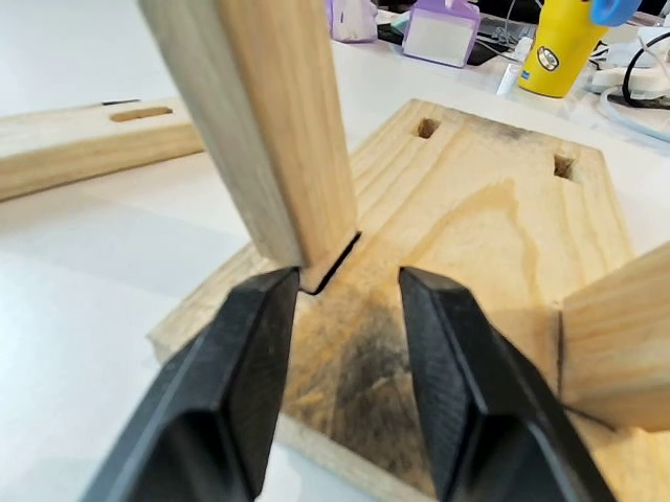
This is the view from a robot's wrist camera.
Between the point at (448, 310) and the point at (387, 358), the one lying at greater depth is the point at (387, 358).
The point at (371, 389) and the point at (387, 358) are 11 mm apart.
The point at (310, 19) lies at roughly 72 mm from the camera.
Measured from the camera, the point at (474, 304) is 68 mm away.
